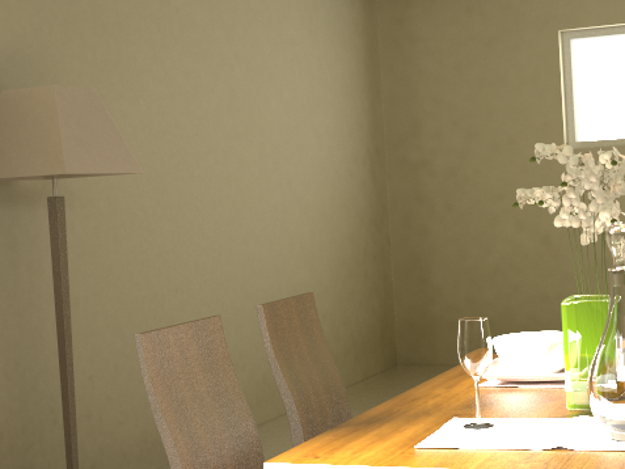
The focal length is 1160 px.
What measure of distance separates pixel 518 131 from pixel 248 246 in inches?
97.6

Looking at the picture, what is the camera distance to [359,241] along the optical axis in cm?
817

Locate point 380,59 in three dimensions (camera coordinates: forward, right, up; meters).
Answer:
(8.64, 0.51, 1.30)

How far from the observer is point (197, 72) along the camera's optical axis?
6.31m

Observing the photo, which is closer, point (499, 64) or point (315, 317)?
point (315, 317)

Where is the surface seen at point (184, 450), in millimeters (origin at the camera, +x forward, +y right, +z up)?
(2681, -288, -488)

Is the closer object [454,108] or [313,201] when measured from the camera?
[313,201]

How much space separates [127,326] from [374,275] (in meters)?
3.02

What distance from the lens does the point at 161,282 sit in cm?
594

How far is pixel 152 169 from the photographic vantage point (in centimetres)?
590

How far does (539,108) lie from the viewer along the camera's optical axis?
8.13 meters

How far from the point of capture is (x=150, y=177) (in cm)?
588

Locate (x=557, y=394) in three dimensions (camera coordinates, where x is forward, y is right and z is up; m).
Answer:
(2.79, 0.59, -0.39)

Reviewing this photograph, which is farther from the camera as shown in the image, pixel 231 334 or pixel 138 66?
pixel 231 334

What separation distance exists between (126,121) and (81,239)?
676mm

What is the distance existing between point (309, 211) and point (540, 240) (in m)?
1.79

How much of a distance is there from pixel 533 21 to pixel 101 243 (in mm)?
3953

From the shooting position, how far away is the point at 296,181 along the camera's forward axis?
733cm

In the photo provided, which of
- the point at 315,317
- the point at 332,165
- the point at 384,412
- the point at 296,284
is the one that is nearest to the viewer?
the point at 384,412

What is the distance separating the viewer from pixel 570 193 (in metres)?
2.53

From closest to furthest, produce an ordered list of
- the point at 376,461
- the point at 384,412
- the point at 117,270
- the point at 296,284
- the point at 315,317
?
1. the point at 376,461
2. the point at 384,412
3. the point at 315,317
4. the point at 117,270
5. the point at 296,284

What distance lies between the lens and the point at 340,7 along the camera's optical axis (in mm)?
8018

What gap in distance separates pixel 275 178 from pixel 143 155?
1.39 metres
